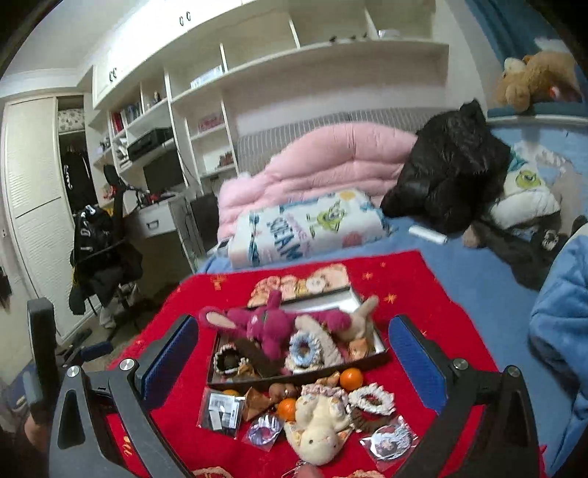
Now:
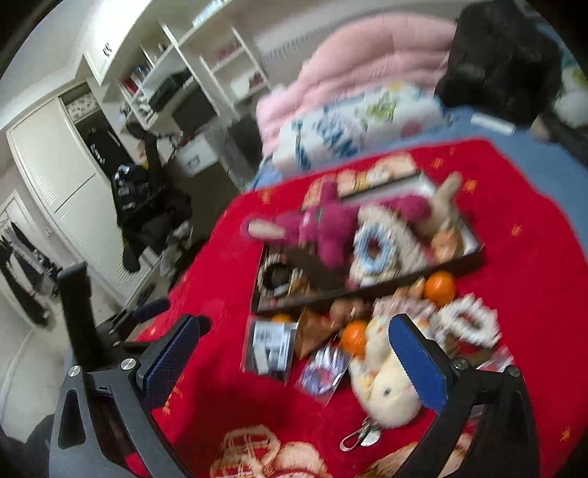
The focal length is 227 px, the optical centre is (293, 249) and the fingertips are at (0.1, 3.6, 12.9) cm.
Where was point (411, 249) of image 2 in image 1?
[331, 351]
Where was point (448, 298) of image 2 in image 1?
[356, 385]
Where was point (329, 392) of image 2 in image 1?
[270, 443]
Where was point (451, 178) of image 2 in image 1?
[371, 299]
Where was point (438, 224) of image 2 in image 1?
[355, 334]
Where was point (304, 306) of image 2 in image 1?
[250, 384]
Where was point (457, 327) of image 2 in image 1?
[361, 403]
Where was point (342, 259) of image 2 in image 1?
[280, 354]
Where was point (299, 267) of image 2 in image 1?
[246, 356]
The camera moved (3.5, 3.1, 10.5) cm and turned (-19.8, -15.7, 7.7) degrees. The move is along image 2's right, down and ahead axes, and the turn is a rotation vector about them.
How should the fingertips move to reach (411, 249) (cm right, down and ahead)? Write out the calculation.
Same point in image 1: (331, 351)
Lens distortion: too large to triangulate
Estimated depth ~ 23.8 cm
Right of the camera ~ 13.7 cm
Down from the camera ~ 0.0 cm
Offset = (right, down, depth) - fingertips = (13.7, 0.0, 23.8) - (0.1, 3.6, 12.9) = (13.6, -3.6, 10.9) cm
Between the fingers? no
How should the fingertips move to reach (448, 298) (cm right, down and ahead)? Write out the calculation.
Same point in image 1: (356, 385)
Lens distortion: too large to triangulate
Estimated depth ~ 19.8 cm
Right of the camera ~ 16.7 cm
Down from the camera ~ 5.2 cm
Offset = (right, down, depth) - fingertips = (16.7, 5.2, 19.8) - (0.1, 3.6, 12.9) = (16.6, 1.6, 6.9) cm
Between the fingers? no
